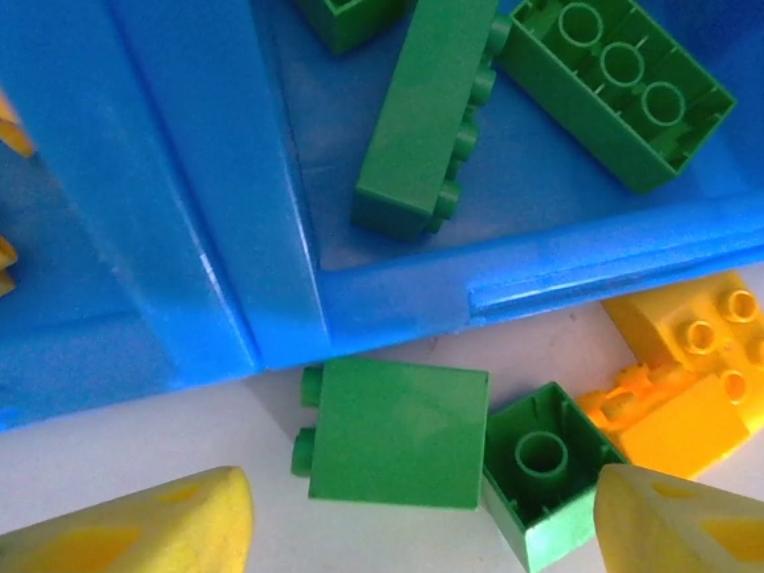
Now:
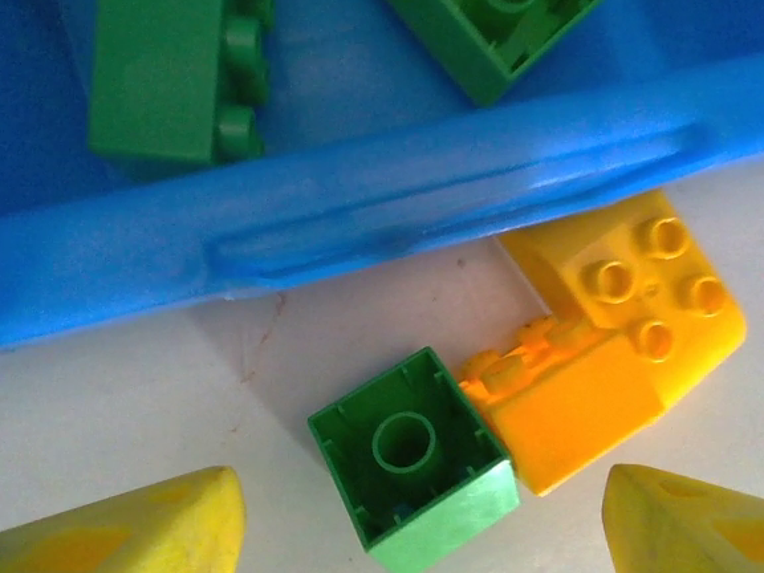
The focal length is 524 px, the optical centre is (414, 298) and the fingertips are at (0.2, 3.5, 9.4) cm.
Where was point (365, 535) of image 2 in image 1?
[521, 520]
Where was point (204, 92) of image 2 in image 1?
[440, 171]
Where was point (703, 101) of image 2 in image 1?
out of view
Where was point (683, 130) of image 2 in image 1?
out of view
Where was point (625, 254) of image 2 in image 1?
[707, 316]
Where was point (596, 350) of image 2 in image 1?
[694, 388]
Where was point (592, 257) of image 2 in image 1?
[680, 317]
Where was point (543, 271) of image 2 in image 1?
[640, 326]
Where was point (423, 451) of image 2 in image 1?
[557, 462]
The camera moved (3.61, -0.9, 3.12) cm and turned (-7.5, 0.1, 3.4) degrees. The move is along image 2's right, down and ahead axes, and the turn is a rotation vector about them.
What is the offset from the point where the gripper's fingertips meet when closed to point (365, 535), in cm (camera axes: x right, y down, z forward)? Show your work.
Match in image 1: (521, 520)
Lens distortion: small
Corrected for the turn = (521, 520) rotated by (7.5, -0.1, -3.4) degrees = (526, 437)
Disparity in x = 526 − 365 = 161 px
Pixels from centre = 526 − 414 = 112 px
Depth = (focal length × move right − pixels from centre × move ahead) ÷ disparity = (524 × 3.61 − 112 × 3.12) ÷ 161 = (1891.64 − 349.44) ÷ 161 = 1542.2 ÷ 161 = 9.6 cm
Right of the camera = (x − centre x) × depth ÷ focal length = (365 − 414) × 9.6 ÷ 524 = -0.9 cm
Down from the camera = (y − centre y) × depth ÷ focal length = (535 − 298) × 9.6 ÷ 524 = 4.3 cm
Offset = (right, down, depth) − fingertips = (-0.9, 4.3, 9.6) − (0.2, 3.5, 9.4) = (-1.1, 0.8, 0.2) cm
Is that point where the fingertips would close? yes
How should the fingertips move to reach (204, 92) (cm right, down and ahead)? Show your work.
Match in image 1: (440, 171)
Lens distortion: small
Corrected for the turn = (440, 171) rotated by (7.5, -0.1, -3.4) degrees = (430, 94)
Disparity in x = 430 − 204 = 226 px
Pixels from centre = 430 − 414 = 16 px
Depth = (focal length × move right − pixels from centre × move ahead) ÷ disparity = (524 × 3.61 − 16 × 3.12) ÷ 226 = (1891.64 − 49.92) ÷ 226 = 1841.72 ÷ 226 = 8.1 cm
Right of the camera = (x − centre x) × depth ÷ focal length = (204 − 414) × 8.1 ÷ 524 = -3.2 cm
Down from the camera = (y − centre y) × depth ÷ focal length = (92 − 298) × 8.1 ÷ 524 = -3.2 cm
Offset = (right, down, depth) − fingertips = (-3.2, -3.2, 8.1) − (0.2, 3.5, 9.4) = (-3.4, -6.7, -1.3) cm
Is that point where the fingertips would close? no
